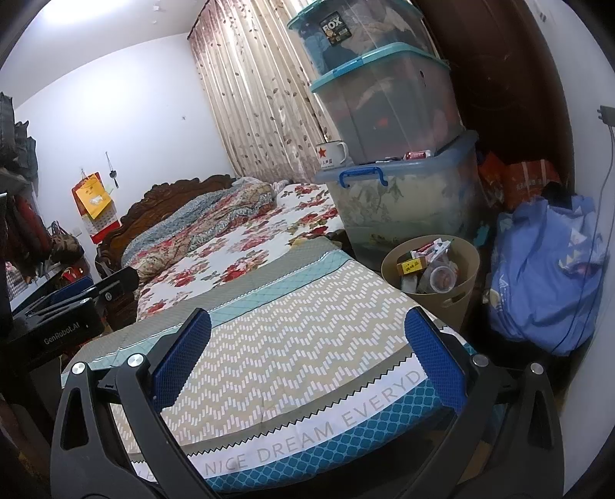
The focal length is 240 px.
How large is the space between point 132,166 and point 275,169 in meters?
1.57

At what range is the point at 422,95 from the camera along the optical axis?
0.46 metres

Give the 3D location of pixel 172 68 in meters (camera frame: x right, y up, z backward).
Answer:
(-1.619, 2.135, -1.876)

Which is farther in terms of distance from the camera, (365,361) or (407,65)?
(407,65)

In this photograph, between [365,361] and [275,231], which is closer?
[365,361]

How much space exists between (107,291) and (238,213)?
166.9cm

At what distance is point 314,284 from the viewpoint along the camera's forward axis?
51.5 centimetres

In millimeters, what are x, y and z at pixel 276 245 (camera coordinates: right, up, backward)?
(-131, 7, -1007)

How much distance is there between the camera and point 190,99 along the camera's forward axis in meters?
2.13

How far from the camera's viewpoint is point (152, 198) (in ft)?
6.72

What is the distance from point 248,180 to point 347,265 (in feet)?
6.68

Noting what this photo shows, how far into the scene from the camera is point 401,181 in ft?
1.82

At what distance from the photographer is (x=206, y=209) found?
2.07 metres

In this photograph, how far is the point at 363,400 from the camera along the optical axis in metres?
0.23

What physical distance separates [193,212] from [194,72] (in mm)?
1820

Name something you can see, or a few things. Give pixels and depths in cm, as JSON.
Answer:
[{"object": "full wastebasket", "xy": [457, 296], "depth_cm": 35.6}, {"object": "chevron blanket", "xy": [291, 346], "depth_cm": 36.0}]

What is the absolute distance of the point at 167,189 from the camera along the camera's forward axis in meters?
2.14

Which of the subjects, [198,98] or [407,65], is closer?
[407,65]
